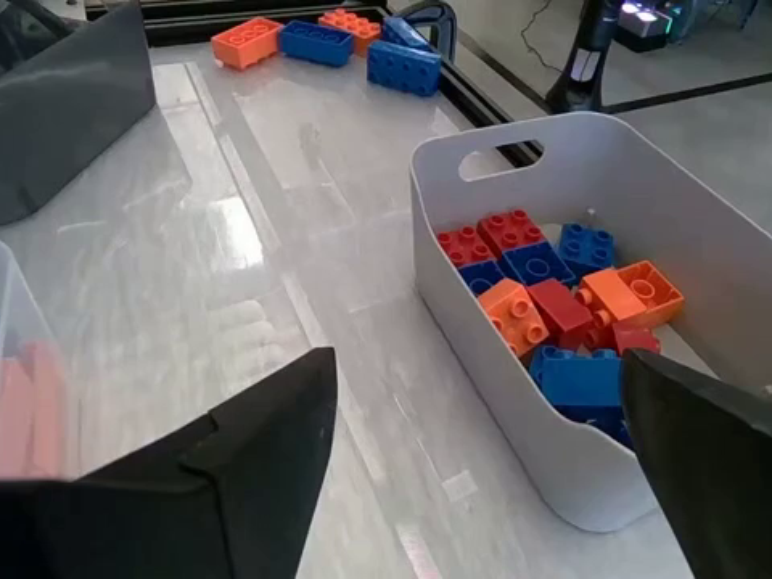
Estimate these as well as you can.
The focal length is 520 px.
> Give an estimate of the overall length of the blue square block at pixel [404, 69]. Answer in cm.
Roughly 6.3 centimeters at its longest.
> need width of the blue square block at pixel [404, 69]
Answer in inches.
1.3 inches, roughly.
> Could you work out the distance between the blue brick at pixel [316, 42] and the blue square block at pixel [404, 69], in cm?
They're about 9.3 centimeters apart.
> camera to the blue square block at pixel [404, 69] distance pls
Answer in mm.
It's about 457 millimeters away.
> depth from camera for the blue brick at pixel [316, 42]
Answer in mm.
Looks like 480 millimeters.
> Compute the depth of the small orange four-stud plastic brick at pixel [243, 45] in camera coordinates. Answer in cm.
Maybe 46.0 centimeters.
